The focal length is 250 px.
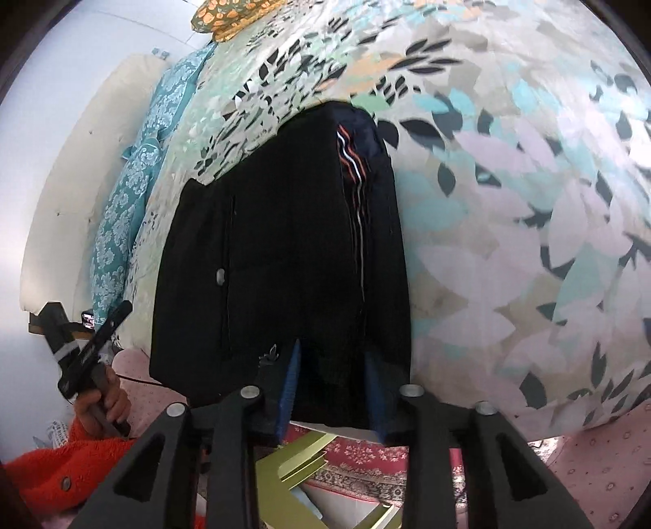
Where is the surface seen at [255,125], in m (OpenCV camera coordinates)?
(-0.114, -0.238, 0.322)

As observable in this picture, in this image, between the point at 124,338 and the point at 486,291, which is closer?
the point at 486,291

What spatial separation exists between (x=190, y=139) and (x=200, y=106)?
0.161m

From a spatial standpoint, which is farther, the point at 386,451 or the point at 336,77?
the point at 386,451

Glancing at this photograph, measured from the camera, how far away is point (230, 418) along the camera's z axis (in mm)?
63

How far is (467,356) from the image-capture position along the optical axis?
11.3 cm

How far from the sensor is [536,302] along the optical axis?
9.6cm

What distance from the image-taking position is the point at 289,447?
0.359m

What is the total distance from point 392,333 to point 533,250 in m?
0.091

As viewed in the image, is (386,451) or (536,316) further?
(386,451)

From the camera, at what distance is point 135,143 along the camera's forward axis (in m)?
0.812

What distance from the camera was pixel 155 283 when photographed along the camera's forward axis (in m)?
0.451

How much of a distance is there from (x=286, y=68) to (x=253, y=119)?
117 mm

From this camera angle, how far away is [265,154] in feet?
0.585

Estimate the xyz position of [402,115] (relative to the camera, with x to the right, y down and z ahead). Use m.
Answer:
(0.060, -0.134, 0.167)

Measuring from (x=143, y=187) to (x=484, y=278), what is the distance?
0.956m

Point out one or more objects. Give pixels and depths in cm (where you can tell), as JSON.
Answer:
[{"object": "pants", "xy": [281, 261], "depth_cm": 15.4}, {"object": "bed", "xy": [509, 252], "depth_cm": 10.9}, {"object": "orange fuzzy sleeve", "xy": [61, 468]}, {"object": "teal damask cloth", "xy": [134, 195], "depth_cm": 66.9}]

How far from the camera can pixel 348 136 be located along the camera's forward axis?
137 mm
